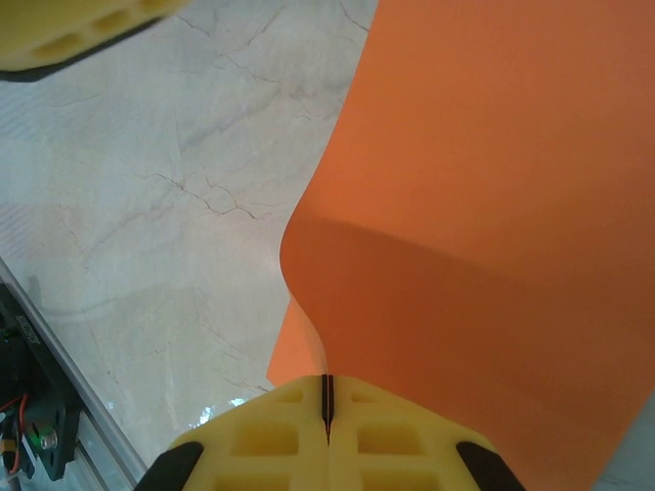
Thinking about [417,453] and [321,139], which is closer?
[417,453]

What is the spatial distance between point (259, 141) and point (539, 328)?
11.2cm

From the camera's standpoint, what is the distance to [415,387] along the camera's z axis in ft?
0.372

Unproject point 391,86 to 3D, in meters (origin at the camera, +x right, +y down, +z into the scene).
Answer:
(0.020, -0.047, 0.116)

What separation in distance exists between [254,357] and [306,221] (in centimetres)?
6.0

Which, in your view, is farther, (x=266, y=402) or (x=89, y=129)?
(x=89, y=129)

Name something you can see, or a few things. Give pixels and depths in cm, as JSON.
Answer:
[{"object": "paper", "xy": [491, 195], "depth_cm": 9.9}]

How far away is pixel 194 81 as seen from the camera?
178 millimetres

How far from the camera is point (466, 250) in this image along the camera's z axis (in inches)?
4.08

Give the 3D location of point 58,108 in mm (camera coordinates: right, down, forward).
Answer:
(-187, -98, 282)

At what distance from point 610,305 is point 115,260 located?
0.234m

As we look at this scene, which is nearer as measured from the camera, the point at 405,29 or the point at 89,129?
the point at 405,29

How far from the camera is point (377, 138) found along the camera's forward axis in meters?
0.120

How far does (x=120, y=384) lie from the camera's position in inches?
9.16

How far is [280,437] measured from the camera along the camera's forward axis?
2.76 inches

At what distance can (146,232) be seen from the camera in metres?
0.208

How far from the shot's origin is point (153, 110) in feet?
0.660

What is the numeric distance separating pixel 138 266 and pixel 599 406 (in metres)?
0.206
